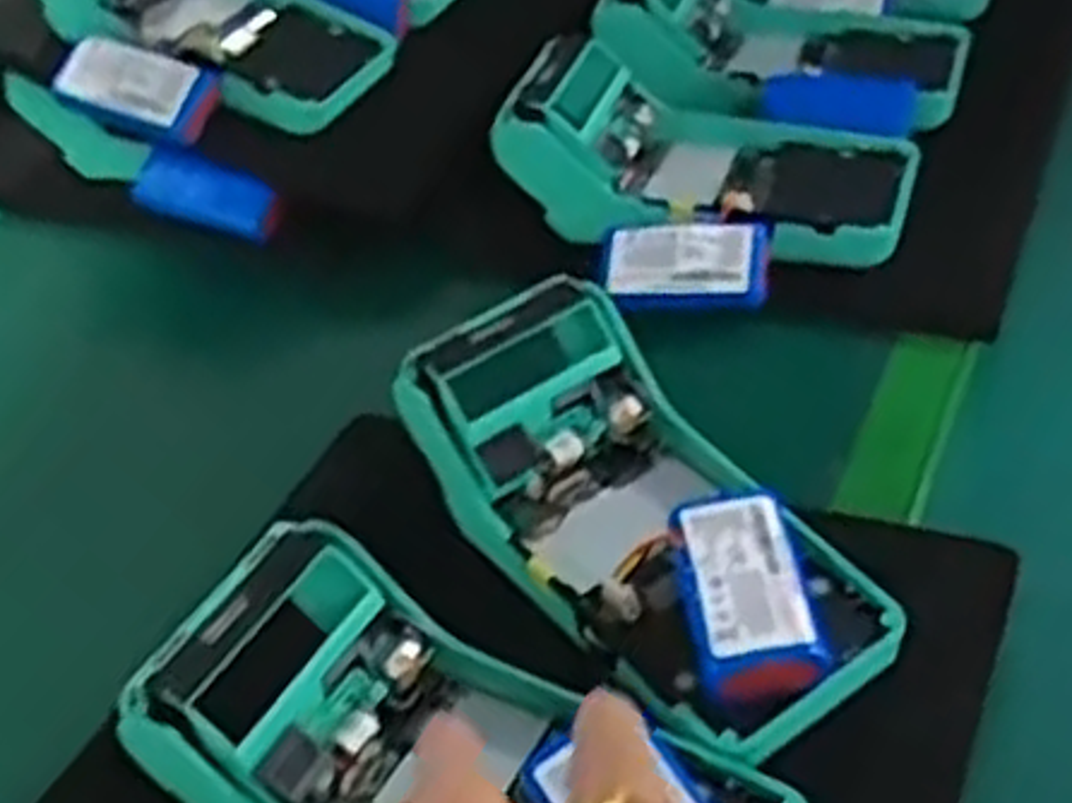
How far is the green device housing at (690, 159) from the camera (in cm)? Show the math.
Endpoints: (495, 115), (898, 247)
Physical size: about 18.1 cm
Size in the image = sqrt((898 - 495)^2 + (247 - 115)^2) = 424 px
Focal length: about 1440 px
Depth = focal length * physical size / size in the image = 1440 * 18.1 / 424 = 61.5 cm
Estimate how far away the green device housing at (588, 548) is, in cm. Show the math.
Endpoints: (452, 328), (824, 720)
Physical size: about 16.8 cm
Size in the image = sqrt((824 - 452)^2 + (720 - 328)^2) = 540 px
Depth = focal length * physical size / size in the image = 1440 * 16.8 / 540 = 44.8 cm
